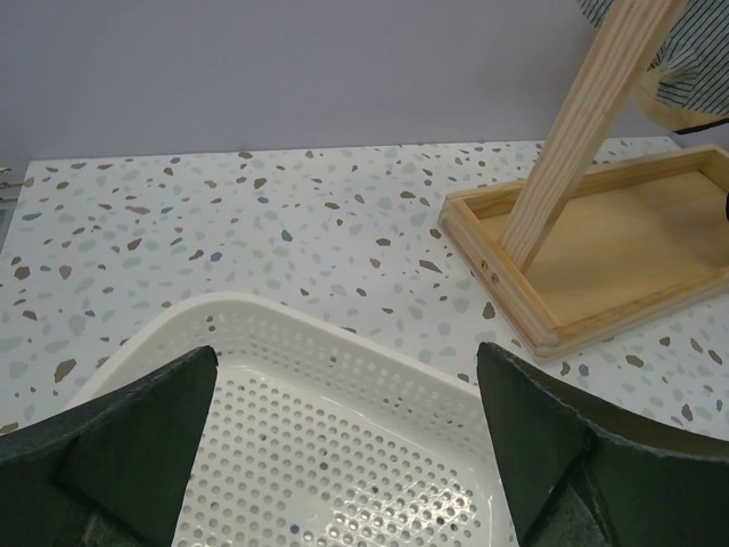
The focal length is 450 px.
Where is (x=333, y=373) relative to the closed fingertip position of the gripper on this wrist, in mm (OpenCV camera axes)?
(-27, 62, 253)

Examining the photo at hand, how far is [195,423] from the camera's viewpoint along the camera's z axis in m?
0.13

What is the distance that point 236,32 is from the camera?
0.54 m

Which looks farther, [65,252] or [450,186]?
[450,186]

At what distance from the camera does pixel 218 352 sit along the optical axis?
1.372ft

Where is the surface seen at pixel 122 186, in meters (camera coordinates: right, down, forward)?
(-0.325, -0.118, 0.574)

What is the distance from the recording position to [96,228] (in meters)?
0.52

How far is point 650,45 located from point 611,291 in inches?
13.05

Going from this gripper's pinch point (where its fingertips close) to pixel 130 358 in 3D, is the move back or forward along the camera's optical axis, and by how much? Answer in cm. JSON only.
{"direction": "forward", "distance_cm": 18.9}

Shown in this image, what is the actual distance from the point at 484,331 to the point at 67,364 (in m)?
0.43

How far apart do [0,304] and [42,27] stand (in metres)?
0.30

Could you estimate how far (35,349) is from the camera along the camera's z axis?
0.42 meters

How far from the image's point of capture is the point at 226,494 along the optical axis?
35.7cm

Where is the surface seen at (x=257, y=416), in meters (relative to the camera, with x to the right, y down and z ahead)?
(-0.103, 0.126, 0.400)

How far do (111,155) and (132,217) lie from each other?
0.13 m

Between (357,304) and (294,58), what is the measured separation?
33.7 centimetres

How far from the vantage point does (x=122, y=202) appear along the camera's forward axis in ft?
1.82

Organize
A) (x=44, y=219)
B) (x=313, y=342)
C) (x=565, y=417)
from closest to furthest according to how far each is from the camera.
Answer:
(x=565, y=417) < (x=313, y=342) < (x=44, y=219)

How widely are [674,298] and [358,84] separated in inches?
19.41

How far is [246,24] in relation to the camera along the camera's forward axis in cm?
53.3

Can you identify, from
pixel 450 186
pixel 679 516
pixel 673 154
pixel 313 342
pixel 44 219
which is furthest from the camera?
pixel 673 154

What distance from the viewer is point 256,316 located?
39.0 cm

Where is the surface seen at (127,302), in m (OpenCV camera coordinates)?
(-0.258, 0.027, 0.464)

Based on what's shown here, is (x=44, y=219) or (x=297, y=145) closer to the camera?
(x=44, y=219)

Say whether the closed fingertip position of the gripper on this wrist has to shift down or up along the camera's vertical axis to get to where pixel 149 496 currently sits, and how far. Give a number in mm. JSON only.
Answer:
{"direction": "down", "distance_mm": 26}

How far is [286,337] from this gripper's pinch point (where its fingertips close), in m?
0.26

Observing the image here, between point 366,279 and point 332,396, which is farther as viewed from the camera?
point 366,279
